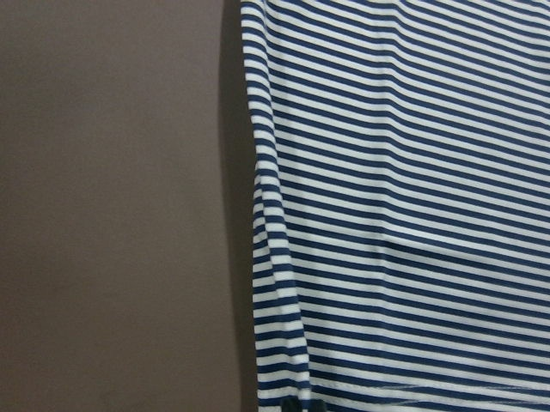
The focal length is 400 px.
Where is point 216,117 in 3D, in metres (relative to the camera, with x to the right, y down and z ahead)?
(-0.027, -0.041, 0.182)

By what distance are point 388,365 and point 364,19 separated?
0.175 metres

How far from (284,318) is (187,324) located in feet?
0.136

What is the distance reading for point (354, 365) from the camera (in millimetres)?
184

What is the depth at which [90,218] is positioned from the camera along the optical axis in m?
0.166

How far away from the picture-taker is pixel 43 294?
0.524 ft

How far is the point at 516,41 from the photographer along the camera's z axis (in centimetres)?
23.5

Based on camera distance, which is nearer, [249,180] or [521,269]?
[249,180]

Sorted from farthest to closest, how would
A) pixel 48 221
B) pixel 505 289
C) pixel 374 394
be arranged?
pixel 505 289 → pixel 374 394 → pixel 48 221

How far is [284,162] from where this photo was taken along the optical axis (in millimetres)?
189

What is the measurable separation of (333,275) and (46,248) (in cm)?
12.4

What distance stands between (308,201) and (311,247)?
2.2 centimetres

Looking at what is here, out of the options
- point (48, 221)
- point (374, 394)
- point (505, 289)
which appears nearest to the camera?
point (48, 221)

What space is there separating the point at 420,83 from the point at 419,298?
11.4cm

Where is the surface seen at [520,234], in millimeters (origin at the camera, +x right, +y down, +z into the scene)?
(135, 15, 220)

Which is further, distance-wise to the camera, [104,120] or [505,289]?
[505,289]

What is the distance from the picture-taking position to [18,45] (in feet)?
0.550

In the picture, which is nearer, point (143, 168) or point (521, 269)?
point (143, 168)

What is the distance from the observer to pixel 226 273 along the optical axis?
17.6 cm

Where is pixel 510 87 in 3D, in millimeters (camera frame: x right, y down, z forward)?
(136, -70, 230)

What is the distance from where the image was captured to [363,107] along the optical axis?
0.203 m

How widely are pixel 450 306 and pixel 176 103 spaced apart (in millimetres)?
168

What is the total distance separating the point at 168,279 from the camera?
0.558 ft
